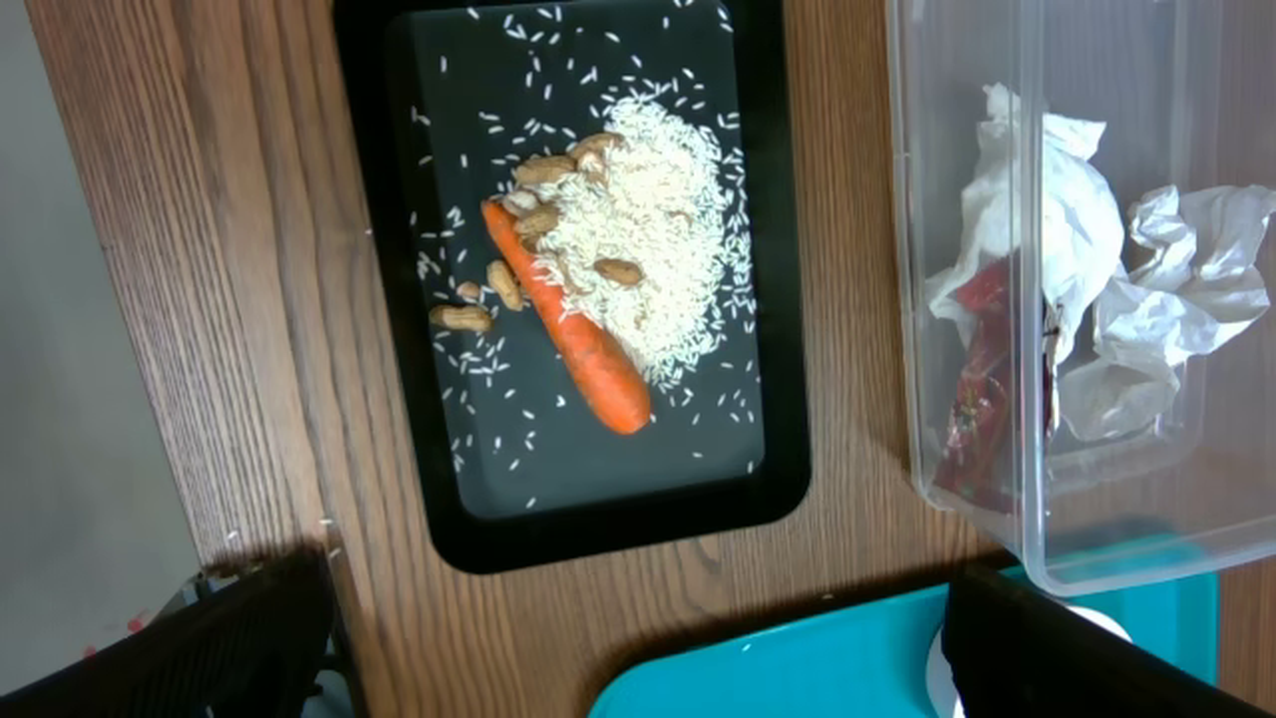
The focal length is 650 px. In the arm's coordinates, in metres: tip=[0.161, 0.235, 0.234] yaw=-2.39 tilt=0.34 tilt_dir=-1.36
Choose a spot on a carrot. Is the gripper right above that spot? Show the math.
Carrot: pixel (609, 381)
Where the gripper would land: (553, 351)
Error right in the picture ≈ 0.024 m
Error up in the picture ≈ -0.012 m
Picture right, in the arm's axes = (cos(yaw), sin(yaw)) = (cos(-2.39), sin(-2.39)) = (-0.731, -0.683)
Picture up, in the arm's axes = (-sin(yaw), cos(yaw)) = (0.683, -0.731)
Move = error right × picture right + error up × picture up = 0.024 × (-0.731, -0.683) + (-0.012) × (0.683, -0.731) = (-0.026, -0.008) m
New position = tip + move = (0.161, 0.235) + (-0.026, -0.008) = (0.135, 0.227) m
Length of the move = √((-0.026)² + (-0.008)²) = 0.027 m
Lined up (within 0.02 m)? 0.027 ≥ 0.02, so no
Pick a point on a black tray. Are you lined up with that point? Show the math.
Black tray: pixel (605, 491)
Where the gripper would land: (553, 351)
Error right in the picture ≈ 0.026 m
Error up in the picture ≈ -0.076 m
Picture right, in the arm's axes = (cos(yaw), sin(yaw)) = (cos(-2.39), sin(-2.39)) = (-0.731, -0.683)
Picture up, in the arm's axes = (-sin(yaw), cos(yaw)) = (0.683, -0.731)
Move = error right × picture right + error up × picture up = 0.026 × (-0.731, -0.683) + (-0.076) × (0.683, -0.731) = (-0.071, 0.038) m
New position = tip + move = (0.161, 0.235) + (-0.071, 0.038) = (0.090, 0.273) m
Length of the move = √((-0.071)² + 0.038²) = 0.081 m
Lined up (within 0.02 m)? 0.081 ≥ 0.02, so no
